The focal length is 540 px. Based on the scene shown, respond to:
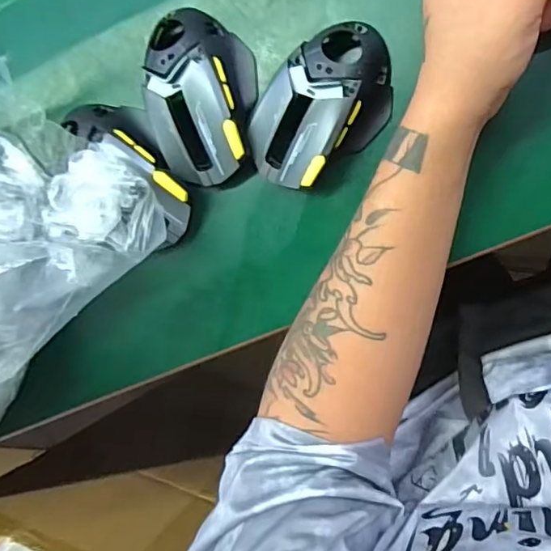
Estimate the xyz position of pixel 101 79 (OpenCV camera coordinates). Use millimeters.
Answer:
(-120, -145, 423)

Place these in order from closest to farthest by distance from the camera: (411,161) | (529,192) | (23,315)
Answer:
1. (411,161)
2. (529,192)
3. (23,315)

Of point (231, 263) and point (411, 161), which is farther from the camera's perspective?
point (231, 263)

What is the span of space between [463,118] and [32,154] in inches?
12.11

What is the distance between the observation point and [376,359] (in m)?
0.334

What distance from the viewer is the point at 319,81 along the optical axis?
340 mm

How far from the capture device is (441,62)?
0.283 metres

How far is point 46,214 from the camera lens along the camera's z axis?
0.411 metres

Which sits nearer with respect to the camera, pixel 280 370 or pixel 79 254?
pixel 280 370

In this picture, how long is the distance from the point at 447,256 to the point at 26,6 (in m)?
0.351

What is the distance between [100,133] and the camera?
400mm

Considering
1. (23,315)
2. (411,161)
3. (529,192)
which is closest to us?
(411,161)

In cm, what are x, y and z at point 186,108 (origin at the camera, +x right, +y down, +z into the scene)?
(-5.4, -11.3, 37.5)

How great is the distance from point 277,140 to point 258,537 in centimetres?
23.7

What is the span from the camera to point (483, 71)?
0.270 m

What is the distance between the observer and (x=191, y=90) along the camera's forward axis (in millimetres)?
368

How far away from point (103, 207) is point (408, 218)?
0.196 metres

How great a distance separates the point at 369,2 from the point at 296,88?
0.273 feet

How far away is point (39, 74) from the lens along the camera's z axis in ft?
1.424

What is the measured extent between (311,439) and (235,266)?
0.146 m

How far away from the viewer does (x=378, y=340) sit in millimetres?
330

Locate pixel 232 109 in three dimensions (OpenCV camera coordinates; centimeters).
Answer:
(-2.5, -11.3, 37.4)

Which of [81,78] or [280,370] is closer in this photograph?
[280,370]
